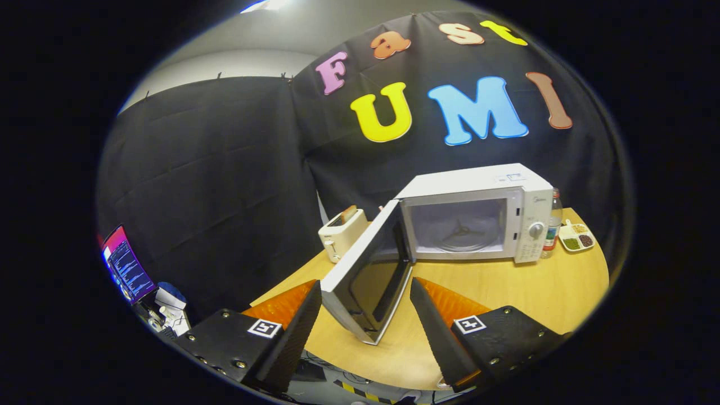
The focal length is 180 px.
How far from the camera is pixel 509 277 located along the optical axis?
1.063ft

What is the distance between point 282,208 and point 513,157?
1190mm

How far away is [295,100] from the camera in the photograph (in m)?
1.028

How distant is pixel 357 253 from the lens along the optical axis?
0.907 feet

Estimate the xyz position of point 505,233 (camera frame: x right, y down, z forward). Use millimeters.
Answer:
(349, 66, 357)

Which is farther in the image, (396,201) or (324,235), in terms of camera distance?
(324,235)

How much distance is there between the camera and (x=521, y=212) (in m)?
0.309

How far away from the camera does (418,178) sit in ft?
2.201

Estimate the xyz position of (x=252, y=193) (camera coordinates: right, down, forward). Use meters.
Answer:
(-0.614, -0.104, 0.872)

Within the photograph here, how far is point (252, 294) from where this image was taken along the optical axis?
0.804 meters

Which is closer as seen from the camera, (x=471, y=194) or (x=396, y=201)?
(x=471, y=194)

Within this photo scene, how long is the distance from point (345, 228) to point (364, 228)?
128 mm

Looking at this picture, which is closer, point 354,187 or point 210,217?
point 210,217

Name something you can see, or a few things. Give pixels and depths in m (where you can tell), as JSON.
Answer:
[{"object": "bottle", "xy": [554, 222]}, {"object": "white toaster", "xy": [342, 232], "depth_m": 0.626}, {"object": "white microwave", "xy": [478, 211]}, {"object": "glass turntable", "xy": [458, 236]}, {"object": "wooden table", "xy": [534, 287]}, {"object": "lit monitor", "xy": [126, 264]}]

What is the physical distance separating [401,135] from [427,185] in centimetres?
39.2

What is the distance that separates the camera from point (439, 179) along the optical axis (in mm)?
572

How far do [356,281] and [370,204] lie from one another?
31.67 inches

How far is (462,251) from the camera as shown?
45.5 centimetres
